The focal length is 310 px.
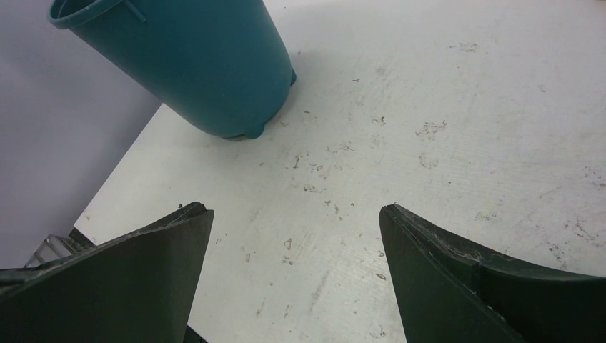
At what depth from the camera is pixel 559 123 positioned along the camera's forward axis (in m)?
0.33

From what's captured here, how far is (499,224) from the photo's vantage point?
304 mm

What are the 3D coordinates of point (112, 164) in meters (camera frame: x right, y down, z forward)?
(-0.422, -0.014, 0.690)

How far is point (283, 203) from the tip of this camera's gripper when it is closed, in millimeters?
279

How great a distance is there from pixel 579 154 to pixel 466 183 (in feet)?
0.35

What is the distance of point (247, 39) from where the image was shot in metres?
0.40

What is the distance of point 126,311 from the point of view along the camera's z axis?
0.08 meters

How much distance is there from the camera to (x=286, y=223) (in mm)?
409

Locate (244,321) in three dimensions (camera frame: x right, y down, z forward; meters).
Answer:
(-0.066, 0.179, 0.365)

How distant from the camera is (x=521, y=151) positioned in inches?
12.97

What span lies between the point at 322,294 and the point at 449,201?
171 mm

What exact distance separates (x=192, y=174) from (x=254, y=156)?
4.99 inches

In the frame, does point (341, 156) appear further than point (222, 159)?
No

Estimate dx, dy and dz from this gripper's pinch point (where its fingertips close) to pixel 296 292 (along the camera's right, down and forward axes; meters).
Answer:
(-0.001, 0.122, 0.207)

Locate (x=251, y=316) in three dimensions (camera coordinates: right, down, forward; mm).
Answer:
(-59, 172, 365)

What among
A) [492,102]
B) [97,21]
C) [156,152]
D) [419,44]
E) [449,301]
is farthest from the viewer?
[156,152]

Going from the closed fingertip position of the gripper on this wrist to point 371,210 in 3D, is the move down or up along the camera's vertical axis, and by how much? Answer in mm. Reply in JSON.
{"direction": "down", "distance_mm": 28}

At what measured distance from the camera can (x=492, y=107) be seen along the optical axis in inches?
14.50

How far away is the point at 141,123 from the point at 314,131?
0.47 metres

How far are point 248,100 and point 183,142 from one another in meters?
0.21

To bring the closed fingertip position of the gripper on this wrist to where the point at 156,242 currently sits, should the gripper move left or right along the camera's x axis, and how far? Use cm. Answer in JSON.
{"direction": "left", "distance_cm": 4.1}

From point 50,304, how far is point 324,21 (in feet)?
2.08

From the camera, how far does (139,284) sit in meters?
0.08

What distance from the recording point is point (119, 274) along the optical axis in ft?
0.24

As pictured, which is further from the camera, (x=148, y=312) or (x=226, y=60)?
(x=226, y=60)

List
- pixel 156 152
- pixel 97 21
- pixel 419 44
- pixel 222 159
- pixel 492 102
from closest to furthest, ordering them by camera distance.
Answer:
pixel 97 21
pixel 492 102
pixel 419 44
pixel 222 159
pixel 156 152
